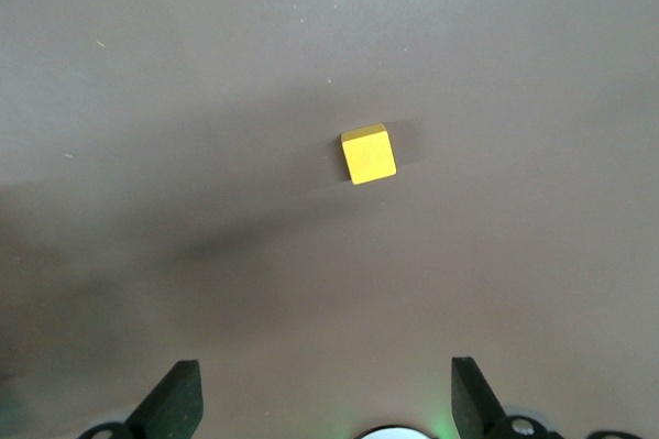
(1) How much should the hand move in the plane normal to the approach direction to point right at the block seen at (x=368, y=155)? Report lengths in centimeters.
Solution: 2.8 centimeters to the right and 8.4 centimeters up
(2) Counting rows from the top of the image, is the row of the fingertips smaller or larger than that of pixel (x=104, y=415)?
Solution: smaller
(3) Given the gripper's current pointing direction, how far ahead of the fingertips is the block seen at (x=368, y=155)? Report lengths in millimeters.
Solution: 316 millimeters
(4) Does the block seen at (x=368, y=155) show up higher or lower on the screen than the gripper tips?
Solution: higher
